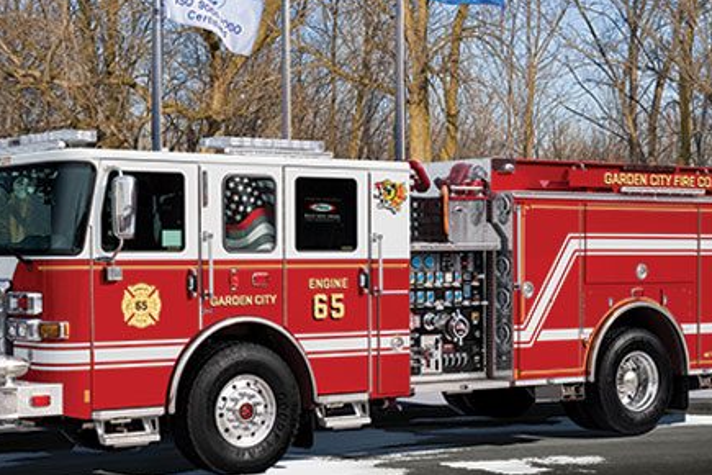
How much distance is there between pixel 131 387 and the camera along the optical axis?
32.5ft

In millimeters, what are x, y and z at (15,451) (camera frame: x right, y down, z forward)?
(-3037, 1906, 12159)

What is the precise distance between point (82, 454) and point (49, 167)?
3.13 m

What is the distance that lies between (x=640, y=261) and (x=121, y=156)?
18.4 ft

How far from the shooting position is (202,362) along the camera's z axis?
1031 centimetres

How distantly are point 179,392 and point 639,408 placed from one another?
517cm

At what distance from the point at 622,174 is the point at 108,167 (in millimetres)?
5556

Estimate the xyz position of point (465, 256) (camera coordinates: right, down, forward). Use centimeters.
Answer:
(99, 17, 1238)

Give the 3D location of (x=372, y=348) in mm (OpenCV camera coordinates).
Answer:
(134, 907, 11241)

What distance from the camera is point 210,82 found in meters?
24.6

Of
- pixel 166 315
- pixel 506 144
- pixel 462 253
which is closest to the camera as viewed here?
pixel 166 315

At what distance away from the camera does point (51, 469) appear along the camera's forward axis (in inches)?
439

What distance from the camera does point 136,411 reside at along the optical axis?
32.6ft

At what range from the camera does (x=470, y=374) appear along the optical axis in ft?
40.4

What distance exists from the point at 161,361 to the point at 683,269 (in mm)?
5878

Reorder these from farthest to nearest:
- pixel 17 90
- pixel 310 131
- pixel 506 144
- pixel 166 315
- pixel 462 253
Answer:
pixel 506 144, pixel 310 131, pixel 17 90, pixel 462 253, pixel 166 315

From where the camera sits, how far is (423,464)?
11.3 meters

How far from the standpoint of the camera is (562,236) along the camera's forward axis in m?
12.6

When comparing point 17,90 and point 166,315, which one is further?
point 17,90

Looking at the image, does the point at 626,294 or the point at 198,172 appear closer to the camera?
the point at 198,172

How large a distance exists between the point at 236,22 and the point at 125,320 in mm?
8154

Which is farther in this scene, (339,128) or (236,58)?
(339,128)

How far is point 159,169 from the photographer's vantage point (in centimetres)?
1011
